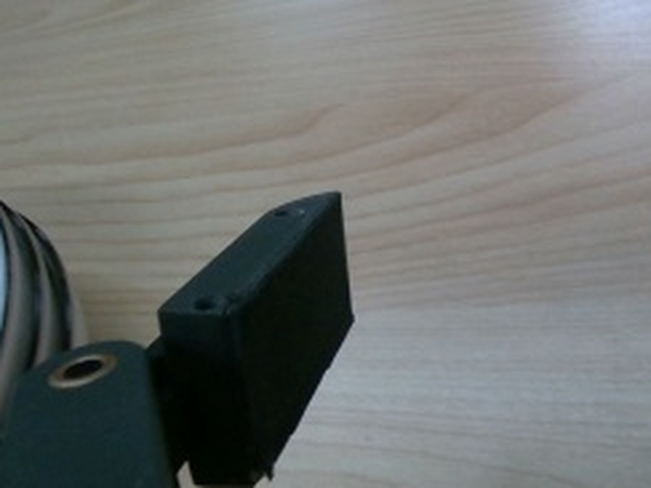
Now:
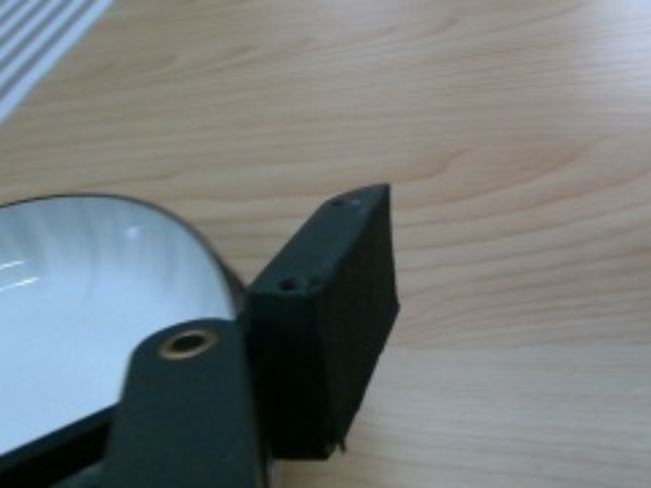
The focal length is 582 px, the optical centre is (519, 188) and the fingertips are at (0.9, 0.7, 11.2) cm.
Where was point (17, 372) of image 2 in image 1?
out of view
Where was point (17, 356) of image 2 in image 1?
out of view
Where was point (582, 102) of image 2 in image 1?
[465, 52]
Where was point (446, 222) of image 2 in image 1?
[309, 181]
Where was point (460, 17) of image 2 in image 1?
out of view
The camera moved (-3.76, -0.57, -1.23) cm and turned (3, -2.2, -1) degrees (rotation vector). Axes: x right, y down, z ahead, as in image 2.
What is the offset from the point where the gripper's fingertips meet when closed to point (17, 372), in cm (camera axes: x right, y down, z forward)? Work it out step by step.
Same point in image 1: out of view, so can't triangulate
Depth ≈ 17.9 cm
Right of the camera ≈ -15.6 cm
Down from the camera ≈ 5.7 cm
From the fingertips = (right, down, depth) - fingertips = (-15.6, 5.7, 17.9) - (0.9, 0.7, 11.2) = (-16.5, 5.0, 6.7) cm
Between the fingers? no
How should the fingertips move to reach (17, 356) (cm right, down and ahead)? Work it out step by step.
Same point in image 1: out of view, so can't triangulate
Depth ≈ 18.1 cm
Right of the camera ≈ -15.8 cm
Down from the camera ≈ 5.3 cm
From the fingertips = (right, down, depth) - fingertips = (-15.8, 5.3, 18.1) - (0.9, 0.7, 11.2) = (-16.7, 4.6, 6.9) cm
Between the fingers? no
